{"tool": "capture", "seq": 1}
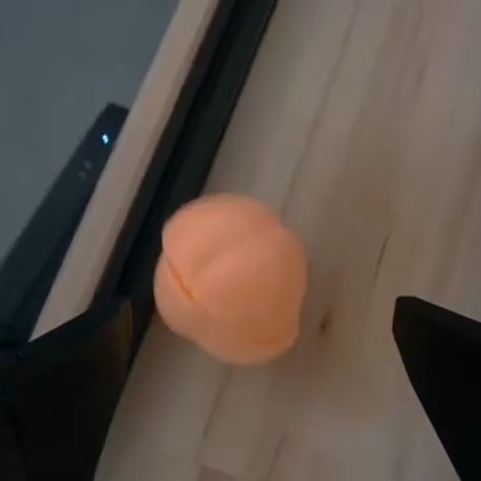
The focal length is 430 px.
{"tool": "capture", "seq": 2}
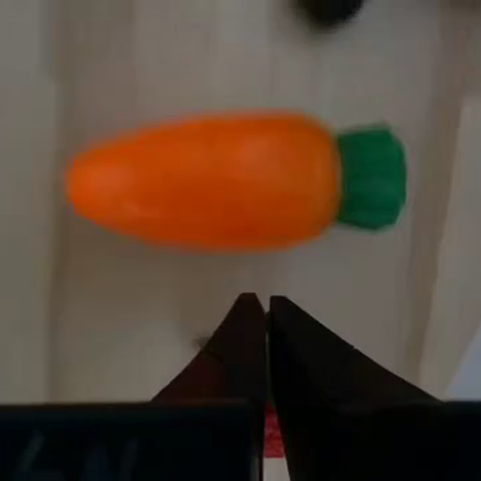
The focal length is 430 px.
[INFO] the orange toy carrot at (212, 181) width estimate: 3 cm
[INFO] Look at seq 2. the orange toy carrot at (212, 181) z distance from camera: 10 cm
